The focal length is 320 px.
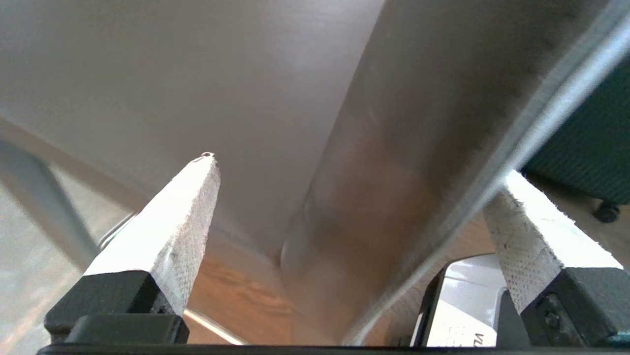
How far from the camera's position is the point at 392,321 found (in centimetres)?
71.5

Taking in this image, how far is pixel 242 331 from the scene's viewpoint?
0.649 meters

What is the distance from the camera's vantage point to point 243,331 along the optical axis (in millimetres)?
649
